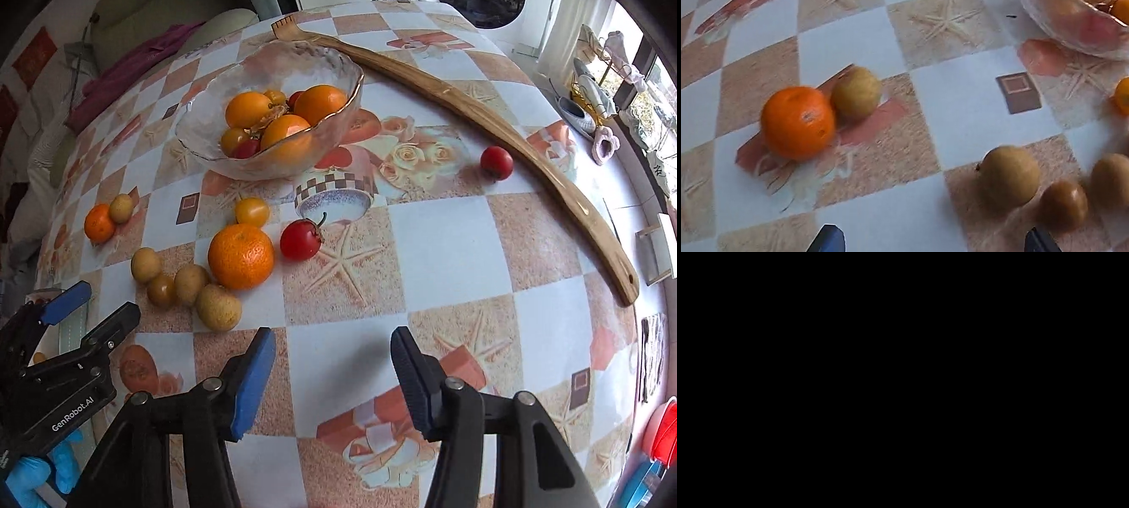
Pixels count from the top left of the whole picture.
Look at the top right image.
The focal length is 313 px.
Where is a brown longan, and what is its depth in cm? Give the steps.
Pixel: (854, 93)
Opposite edges: (836, 112), (877, 77)
Apparent size = √((877 − 836)² + (112 − 77)²) = 54 px
True size ≈ 2.6 cm
Distance = focal length × true size / apparent size = 313 × 2.6 / 54 = 15.1 cm
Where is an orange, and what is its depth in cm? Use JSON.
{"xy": [797, 122], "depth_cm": 13.1}
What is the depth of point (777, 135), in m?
0.130
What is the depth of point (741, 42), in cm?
19.9
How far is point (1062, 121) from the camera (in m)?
0.153
